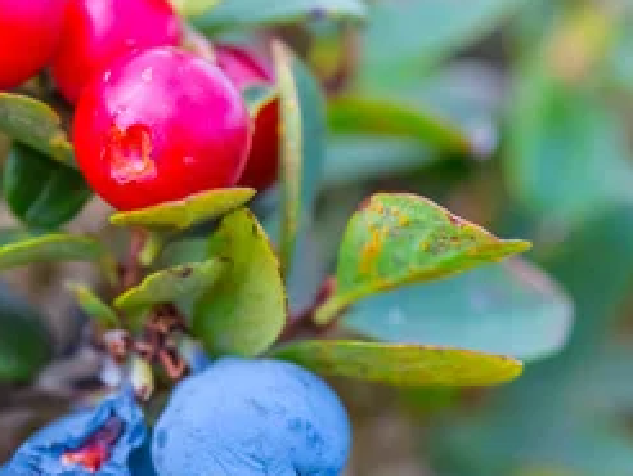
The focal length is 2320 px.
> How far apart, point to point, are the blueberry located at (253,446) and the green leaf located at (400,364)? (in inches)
0.3 inches
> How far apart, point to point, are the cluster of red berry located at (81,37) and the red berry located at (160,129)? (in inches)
0.4 inches
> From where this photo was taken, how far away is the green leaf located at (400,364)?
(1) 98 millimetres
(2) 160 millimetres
1
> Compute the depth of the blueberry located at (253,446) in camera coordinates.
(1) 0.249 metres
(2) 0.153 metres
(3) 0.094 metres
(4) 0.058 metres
3
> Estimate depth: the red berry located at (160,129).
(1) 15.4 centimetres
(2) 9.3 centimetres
2
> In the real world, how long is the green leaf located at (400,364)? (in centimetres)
1.0 centimetres
